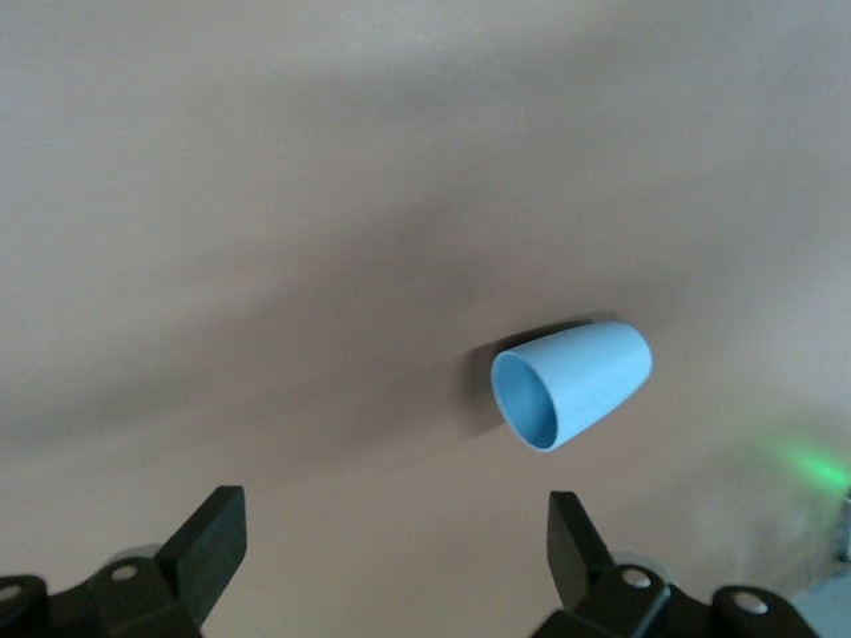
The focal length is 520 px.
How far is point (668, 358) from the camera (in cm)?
48.9
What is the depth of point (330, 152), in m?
0.298
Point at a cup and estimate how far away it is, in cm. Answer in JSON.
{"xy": [560, 382], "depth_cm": 34.9}
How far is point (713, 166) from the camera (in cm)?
42.7
